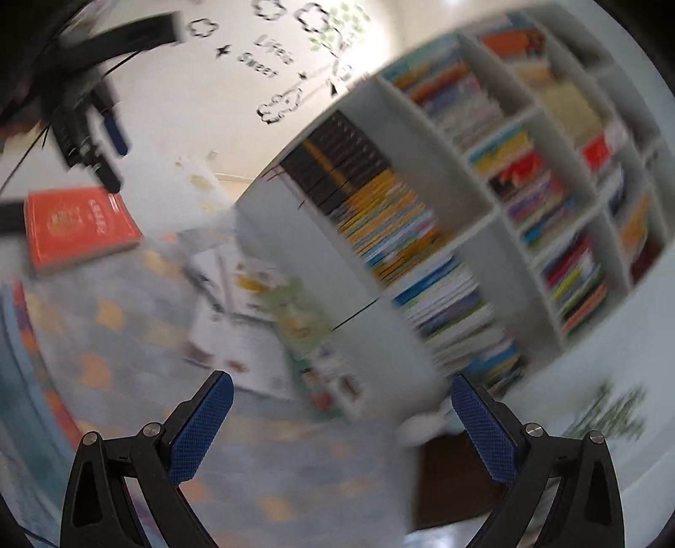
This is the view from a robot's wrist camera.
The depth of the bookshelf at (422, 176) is 30 inches.
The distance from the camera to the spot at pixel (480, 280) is 32 inches.
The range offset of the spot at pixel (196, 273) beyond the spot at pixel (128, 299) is 6 inches.
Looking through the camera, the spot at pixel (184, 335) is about 15 inches away.
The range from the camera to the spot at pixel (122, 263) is 13 inches.
